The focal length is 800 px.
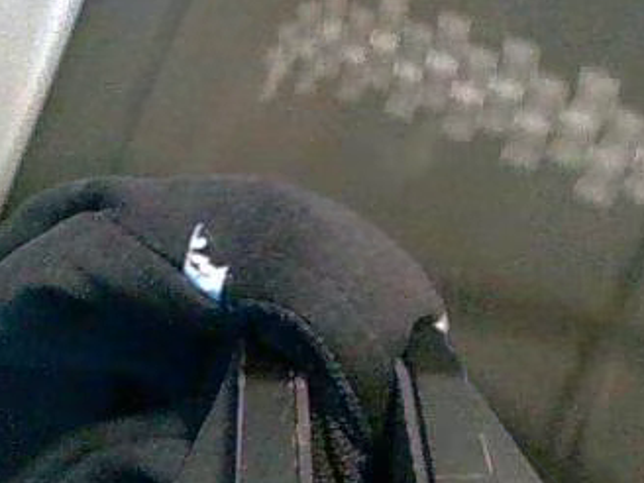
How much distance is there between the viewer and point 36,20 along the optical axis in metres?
0.364

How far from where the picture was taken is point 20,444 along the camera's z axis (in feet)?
0.398

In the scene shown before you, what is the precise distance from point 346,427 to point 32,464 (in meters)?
0.062

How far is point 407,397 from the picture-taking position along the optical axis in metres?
0.082

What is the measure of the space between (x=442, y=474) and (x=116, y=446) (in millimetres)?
54

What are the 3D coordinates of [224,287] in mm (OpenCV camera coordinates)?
(-11, 5, 91)

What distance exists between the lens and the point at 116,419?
0.372ft

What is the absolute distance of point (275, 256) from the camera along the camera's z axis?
0.092 m

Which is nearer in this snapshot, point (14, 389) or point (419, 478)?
point (419, 478)

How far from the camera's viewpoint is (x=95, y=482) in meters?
0.110

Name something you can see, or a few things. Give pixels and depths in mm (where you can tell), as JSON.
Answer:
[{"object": "dark garment", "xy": [112, 415], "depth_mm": 114}, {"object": "white checkered band", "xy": [562, 140]}, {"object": "black garment", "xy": [112, 356], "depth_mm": 108}]

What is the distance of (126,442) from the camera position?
4.32 inches

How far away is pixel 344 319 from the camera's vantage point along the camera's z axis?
8.6 centimetres

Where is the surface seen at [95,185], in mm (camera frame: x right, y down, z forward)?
(-35, -9, 120)

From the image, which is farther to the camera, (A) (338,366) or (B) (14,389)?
(B) (14,389)

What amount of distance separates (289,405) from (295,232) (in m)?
0.022
